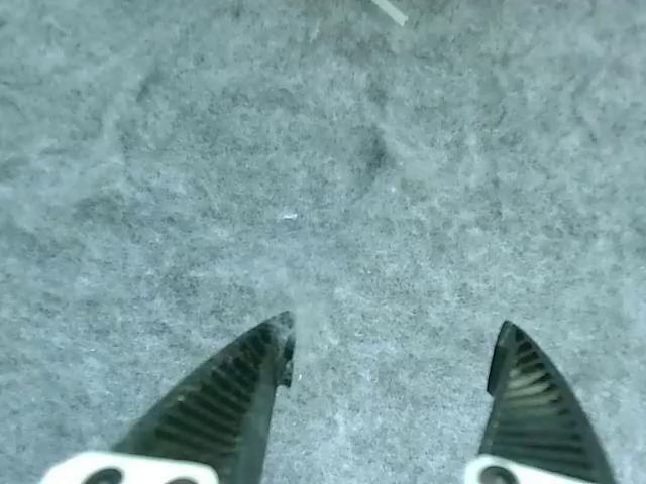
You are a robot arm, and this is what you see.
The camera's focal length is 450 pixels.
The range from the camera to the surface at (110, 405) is 0.157 m.
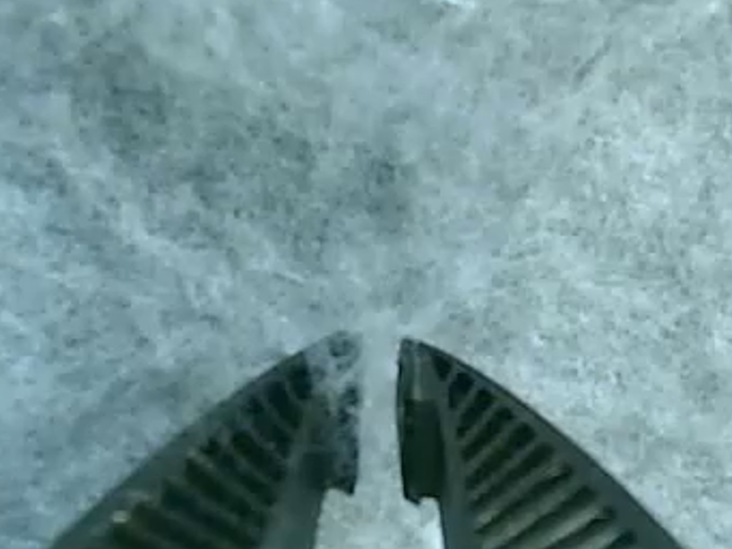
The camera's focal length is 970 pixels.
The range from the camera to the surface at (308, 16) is 0.129 m.
